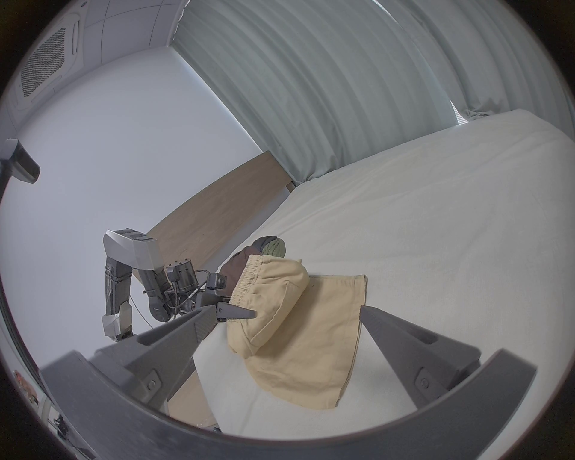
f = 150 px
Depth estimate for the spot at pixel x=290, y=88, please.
92.5 centimeters

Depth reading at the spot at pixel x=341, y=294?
30.2 centimeters

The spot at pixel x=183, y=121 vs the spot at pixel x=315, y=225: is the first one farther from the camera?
yes

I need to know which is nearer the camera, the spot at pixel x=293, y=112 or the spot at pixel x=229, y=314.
the spot at pixel x=229, y=314

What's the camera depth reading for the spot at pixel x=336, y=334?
23.9 centimeters

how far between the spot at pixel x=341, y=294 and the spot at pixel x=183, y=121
162.1 centimeters

